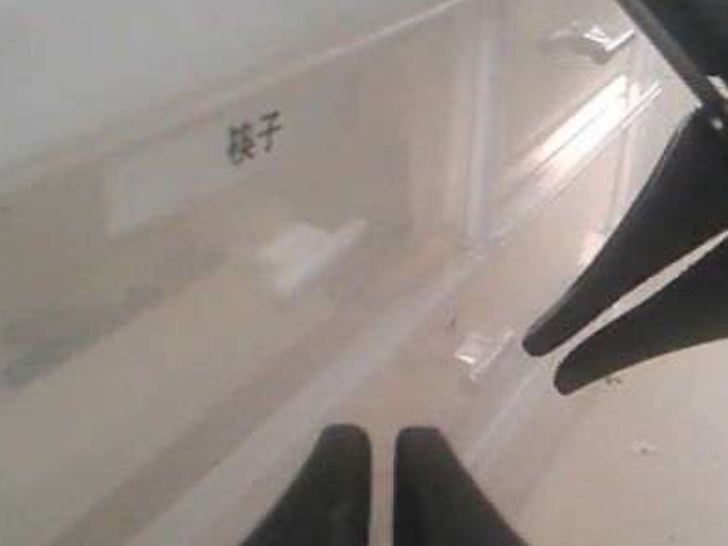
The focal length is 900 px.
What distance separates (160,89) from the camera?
3.40 inches

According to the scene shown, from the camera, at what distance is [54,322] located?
0.090 meters

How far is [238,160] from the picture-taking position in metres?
0.103

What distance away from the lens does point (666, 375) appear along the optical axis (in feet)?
1.443

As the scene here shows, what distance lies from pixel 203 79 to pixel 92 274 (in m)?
0.022

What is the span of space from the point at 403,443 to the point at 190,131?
45mm

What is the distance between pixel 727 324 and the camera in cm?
23.0

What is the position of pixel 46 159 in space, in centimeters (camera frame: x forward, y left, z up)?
(7.7, 2.7, 1.0)

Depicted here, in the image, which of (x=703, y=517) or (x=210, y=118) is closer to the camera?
(x=210, y=118)

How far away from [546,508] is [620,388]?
3.62 inches

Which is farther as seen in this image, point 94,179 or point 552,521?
point 552,521

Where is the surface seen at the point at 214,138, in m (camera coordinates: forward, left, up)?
(0.098, 0.016, 0.014)

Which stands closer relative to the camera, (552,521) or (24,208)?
(24,208)

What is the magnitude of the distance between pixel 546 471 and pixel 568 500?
19 millimetres

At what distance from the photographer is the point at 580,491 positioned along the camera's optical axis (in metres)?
0.374

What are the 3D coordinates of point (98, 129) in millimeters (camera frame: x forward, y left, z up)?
(81, 23, 13)

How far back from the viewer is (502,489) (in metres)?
0.377

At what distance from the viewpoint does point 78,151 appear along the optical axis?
0.262 ft

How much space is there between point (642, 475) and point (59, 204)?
342 millimetres

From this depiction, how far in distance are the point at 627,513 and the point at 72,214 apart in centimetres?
32.3

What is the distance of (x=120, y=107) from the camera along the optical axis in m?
0.083
